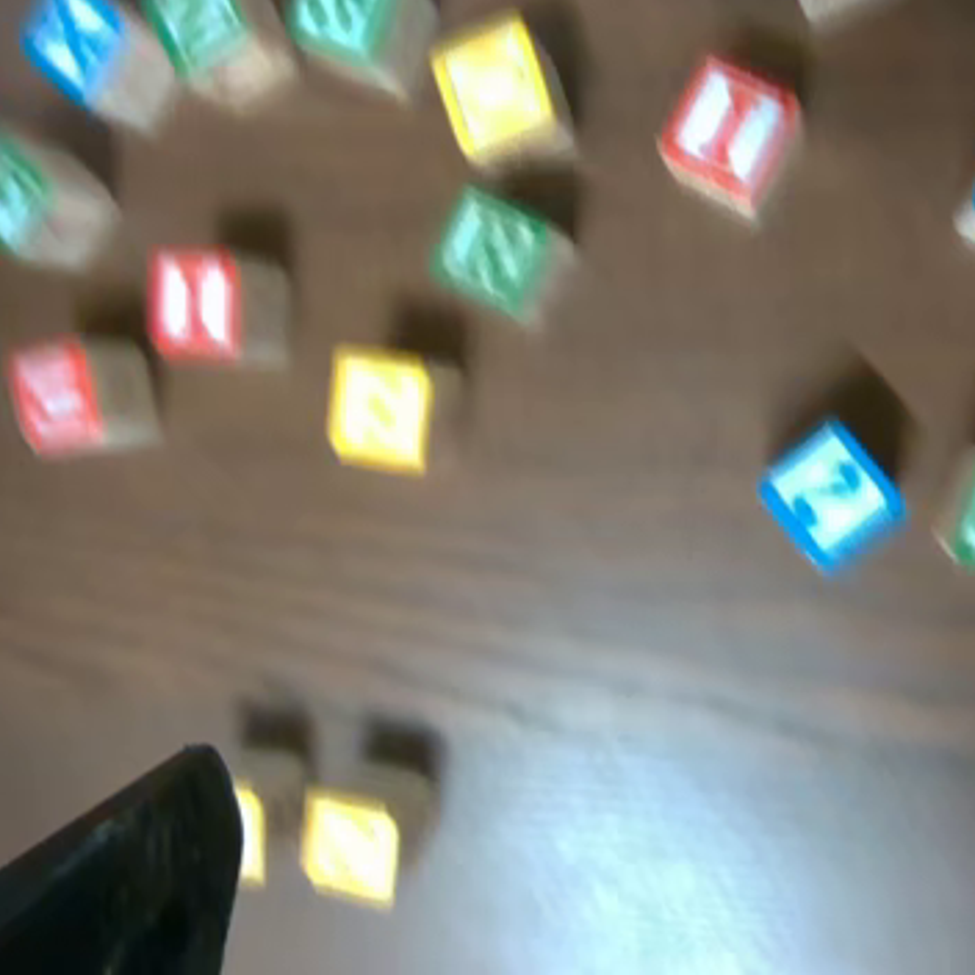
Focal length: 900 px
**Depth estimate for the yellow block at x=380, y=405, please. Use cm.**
27.4 centimeters

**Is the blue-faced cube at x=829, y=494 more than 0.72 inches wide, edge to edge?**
Yes

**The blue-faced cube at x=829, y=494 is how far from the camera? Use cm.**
24.8 centimeters

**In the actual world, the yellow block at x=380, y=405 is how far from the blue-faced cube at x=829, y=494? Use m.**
0.135 meters

